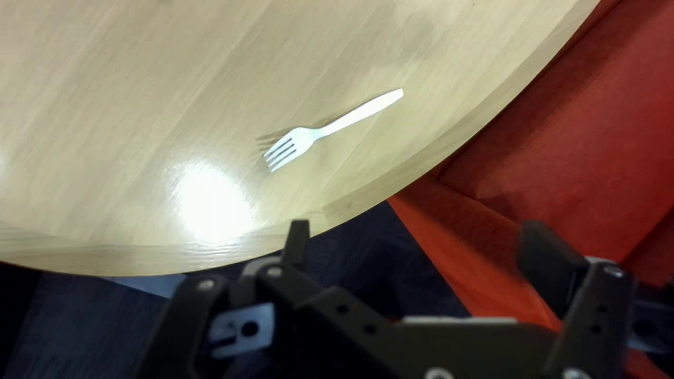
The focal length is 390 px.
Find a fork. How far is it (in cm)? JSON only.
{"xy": [296, 142], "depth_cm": 36.7}
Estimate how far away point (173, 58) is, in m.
0.30
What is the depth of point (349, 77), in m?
0.37
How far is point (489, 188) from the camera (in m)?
0.69
